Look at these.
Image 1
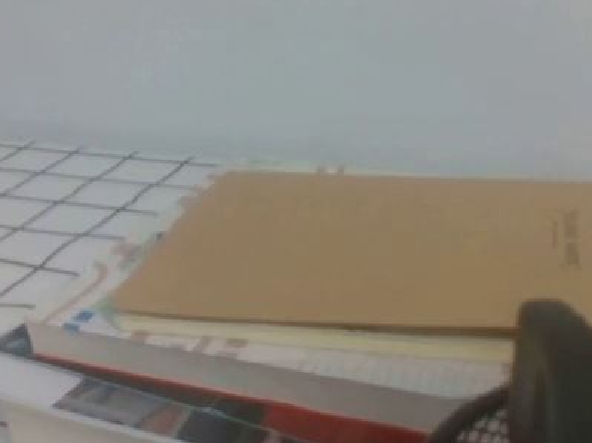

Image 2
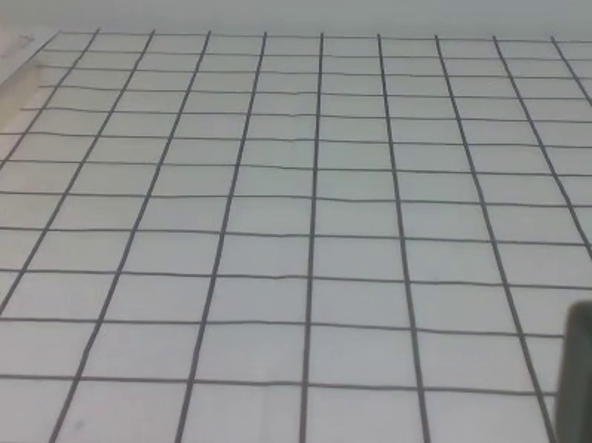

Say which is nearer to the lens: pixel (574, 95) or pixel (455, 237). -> Looks like pixel (455, 237).
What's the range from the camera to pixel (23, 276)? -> 0.447 metres or so.
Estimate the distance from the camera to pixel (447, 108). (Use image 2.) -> About 0.627 metres.
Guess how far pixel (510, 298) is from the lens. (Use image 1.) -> Approximately 0.307 metres.
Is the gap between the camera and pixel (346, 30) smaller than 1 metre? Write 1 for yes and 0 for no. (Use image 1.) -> 1
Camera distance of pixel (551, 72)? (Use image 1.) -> 0.527 metres from the camera.
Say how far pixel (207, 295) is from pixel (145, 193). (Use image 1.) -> Looks like 0.285 metres.
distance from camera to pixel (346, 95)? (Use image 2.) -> Pixel (346, 95) sits about 0.649 metres away.
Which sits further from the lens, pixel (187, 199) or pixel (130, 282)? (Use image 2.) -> Pixel (187, 199) is deeper.
